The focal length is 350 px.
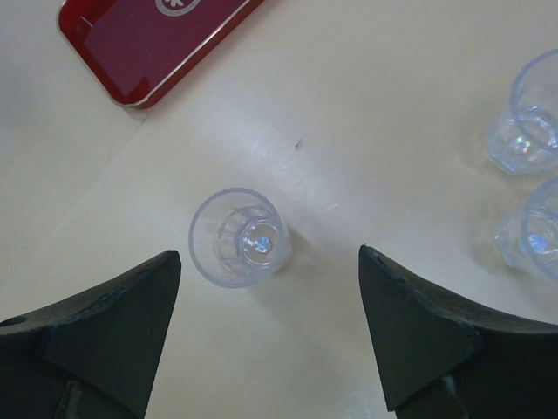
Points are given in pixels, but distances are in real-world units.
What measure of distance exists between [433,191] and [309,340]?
14.9 centimetres

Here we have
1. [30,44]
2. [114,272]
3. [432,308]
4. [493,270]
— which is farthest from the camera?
[30,44]

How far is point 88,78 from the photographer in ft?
1.184

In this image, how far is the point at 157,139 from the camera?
1.076 feet

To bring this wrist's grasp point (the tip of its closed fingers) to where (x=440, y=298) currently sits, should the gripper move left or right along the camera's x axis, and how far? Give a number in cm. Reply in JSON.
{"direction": "right", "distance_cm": 4.6}

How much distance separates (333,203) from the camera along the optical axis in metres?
0.278

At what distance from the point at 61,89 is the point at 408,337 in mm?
421

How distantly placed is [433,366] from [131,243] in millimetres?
297

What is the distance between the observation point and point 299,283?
0.275 meters

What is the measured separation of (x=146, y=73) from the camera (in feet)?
1.113

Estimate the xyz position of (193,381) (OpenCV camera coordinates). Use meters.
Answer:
(-0.073, 0.141, 0.283)

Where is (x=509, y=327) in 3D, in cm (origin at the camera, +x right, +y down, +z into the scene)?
(4.3, 2.2, 6.4)

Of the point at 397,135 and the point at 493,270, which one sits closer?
the point at 493,270

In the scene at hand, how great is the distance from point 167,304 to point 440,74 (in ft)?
0.870

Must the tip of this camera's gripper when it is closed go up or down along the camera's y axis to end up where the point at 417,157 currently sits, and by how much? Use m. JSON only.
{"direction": "up", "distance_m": 0.062}

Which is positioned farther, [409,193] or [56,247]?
[56,247]

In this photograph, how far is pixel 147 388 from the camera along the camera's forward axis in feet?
0.368

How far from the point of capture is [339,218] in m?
0.275

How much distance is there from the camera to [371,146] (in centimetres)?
27.8

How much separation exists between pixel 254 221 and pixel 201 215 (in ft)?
0.160

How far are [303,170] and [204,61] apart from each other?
149 mm

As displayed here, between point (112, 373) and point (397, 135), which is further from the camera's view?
point (397, 135)

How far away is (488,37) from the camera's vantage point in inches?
10.59

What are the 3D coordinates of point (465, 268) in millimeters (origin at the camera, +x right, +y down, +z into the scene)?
(133, 41, 248)

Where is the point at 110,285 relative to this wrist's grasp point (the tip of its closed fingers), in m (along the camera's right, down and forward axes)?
(-0.046, 0.003, -0.047)

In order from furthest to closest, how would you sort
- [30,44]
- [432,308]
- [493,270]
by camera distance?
[30,44] > [493,270] > [432,308]

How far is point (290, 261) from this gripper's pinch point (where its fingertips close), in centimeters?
13.3
